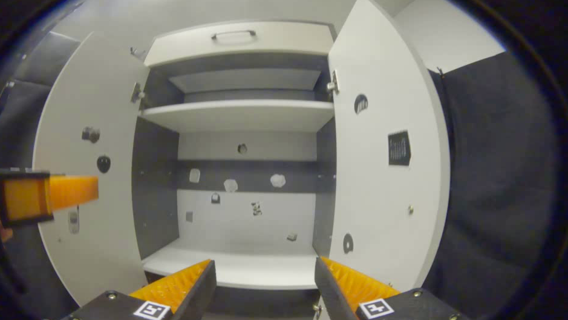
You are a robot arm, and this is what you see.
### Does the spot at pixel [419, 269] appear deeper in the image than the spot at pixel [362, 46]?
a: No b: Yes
a

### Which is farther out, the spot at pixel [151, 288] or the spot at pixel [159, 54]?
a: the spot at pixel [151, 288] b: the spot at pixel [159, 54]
b

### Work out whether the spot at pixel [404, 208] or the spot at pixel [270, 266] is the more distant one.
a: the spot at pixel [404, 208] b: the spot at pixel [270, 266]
b

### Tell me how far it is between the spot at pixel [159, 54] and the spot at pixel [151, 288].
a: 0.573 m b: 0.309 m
a

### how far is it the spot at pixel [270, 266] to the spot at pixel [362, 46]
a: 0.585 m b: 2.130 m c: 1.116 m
a

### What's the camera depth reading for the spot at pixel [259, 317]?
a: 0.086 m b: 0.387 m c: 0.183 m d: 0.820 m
b

